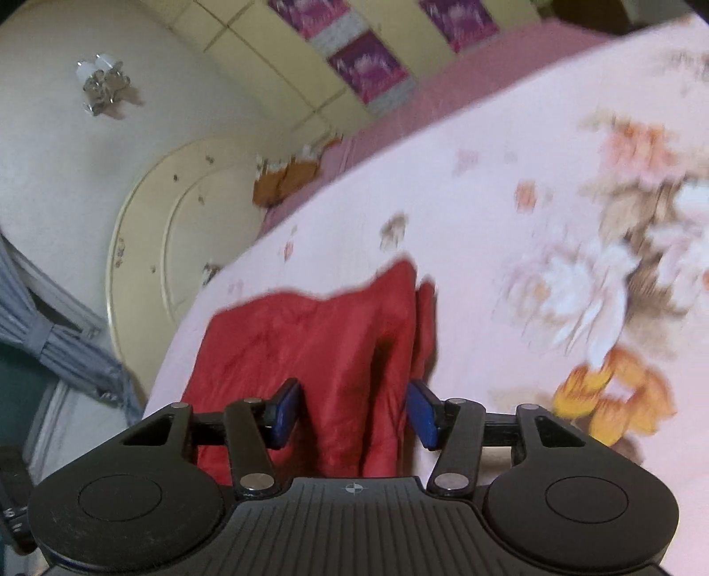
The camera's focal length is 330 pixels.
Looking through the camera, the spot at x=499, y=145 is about twelve inches away.
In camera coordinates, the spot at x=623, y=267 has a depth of six inches.
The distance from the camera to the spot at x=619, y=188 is seven inches.
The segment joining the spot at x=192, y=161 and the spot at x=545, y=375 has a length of sixty-three inches.
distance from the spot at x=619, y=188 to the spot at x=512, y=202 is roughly four inches
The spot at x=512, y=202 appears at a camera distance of ten inches.
